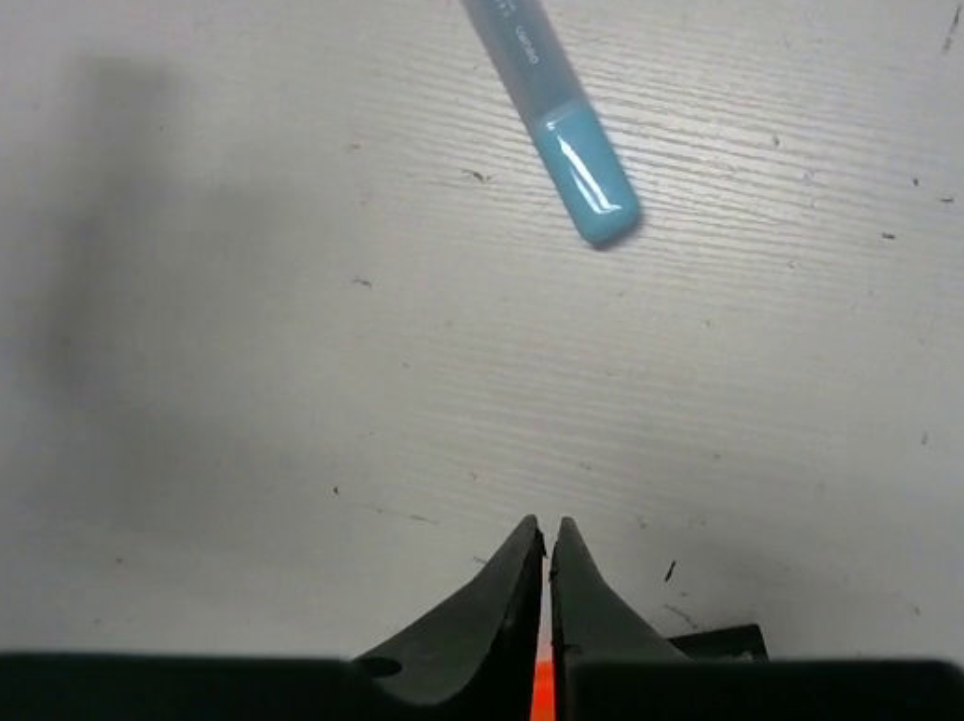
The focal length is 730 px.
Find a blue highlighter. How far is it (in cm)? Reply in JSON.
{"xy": [513, 28], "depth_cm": 25.0}
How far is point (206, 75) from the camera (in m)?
0.286
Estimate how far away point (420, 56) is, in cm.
27.0
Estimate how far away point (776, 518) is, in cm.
27.8
